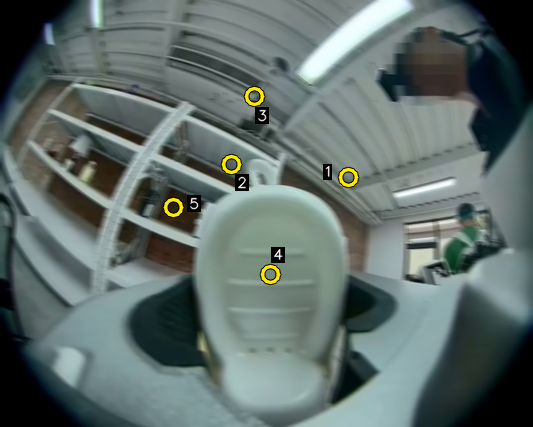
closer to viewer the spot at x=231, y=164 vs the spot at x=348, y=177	The spot at x=231, y=164.
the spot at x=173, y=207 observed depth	1.2 meters.
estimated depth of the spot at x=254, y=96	1.1 meters.
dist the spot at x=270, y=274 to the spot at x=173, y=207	1.5 meters.
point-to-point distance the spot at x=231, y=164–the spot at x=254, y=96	0.9 meters.
